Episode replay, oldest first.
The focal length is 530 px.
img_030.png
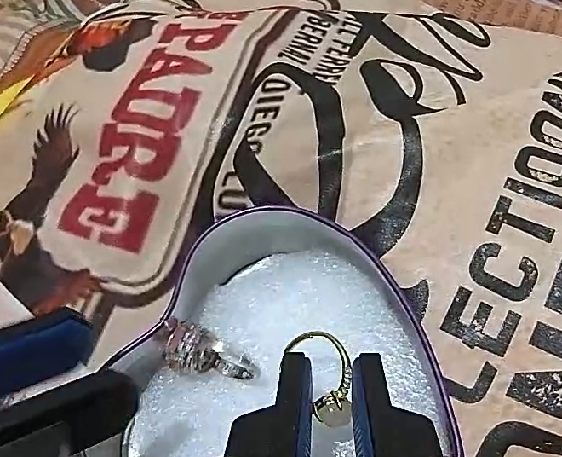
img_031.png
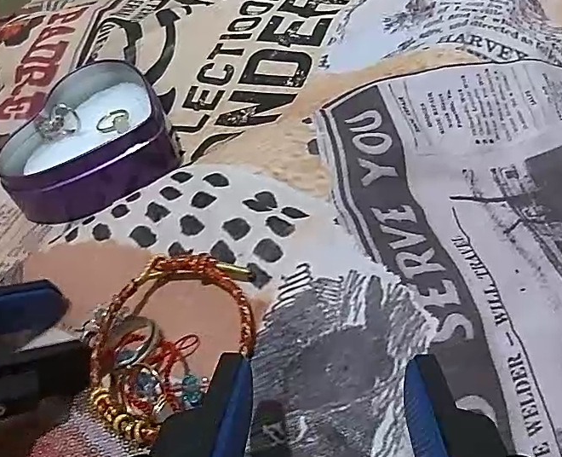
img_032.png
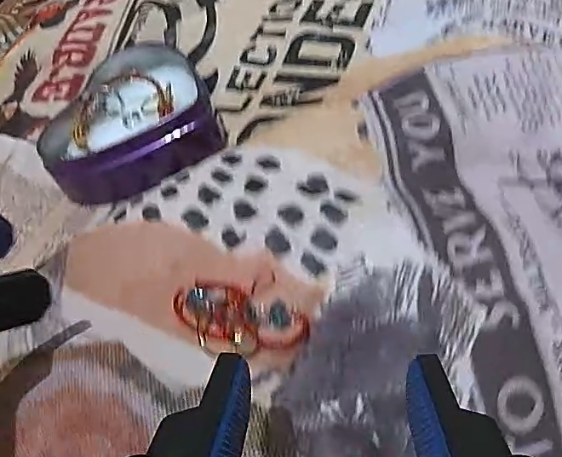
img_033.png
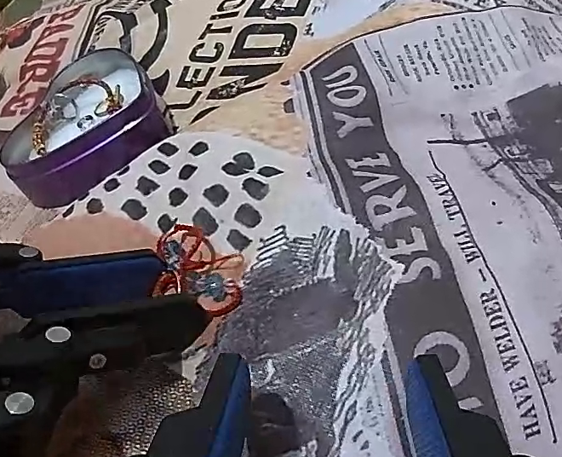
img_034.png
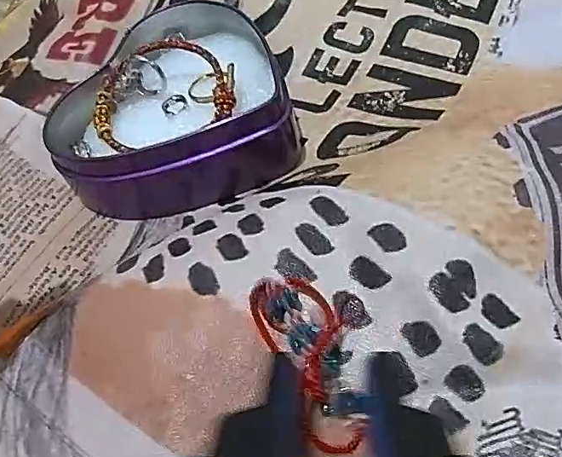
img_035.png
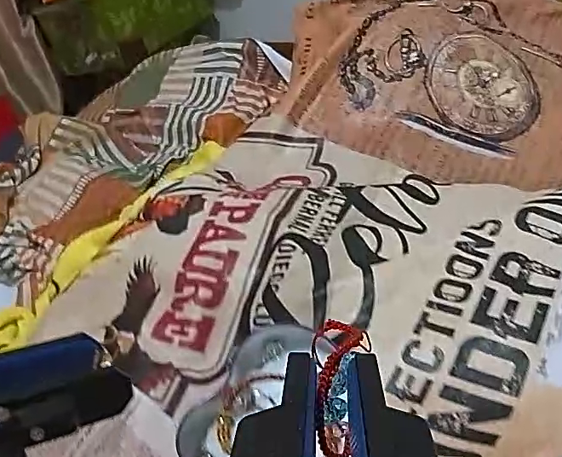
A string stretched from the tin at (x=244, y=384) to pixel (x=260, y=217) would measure 14cm.
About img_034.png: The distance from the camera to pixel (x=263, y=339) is 13cm.
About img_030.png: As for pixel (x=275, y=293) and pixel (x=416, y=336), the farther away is pixel (x=275, y=293).
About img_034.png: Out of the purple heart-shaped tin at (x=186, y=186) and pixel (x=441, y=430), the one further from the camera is the purple heart-shaped tin at (x=186, y=186).
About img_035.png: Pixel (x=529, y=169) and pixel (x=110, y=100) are 95cm apart.
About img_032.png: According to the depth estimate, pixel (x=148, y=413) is 15cm from the camera.
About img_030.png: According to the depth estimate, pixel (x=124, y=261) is 20cm from the camera.
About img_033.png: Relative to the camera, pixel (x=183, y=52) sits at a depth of 32cm.
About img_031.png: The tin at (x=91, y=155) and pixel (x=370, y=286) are 15cm apart.
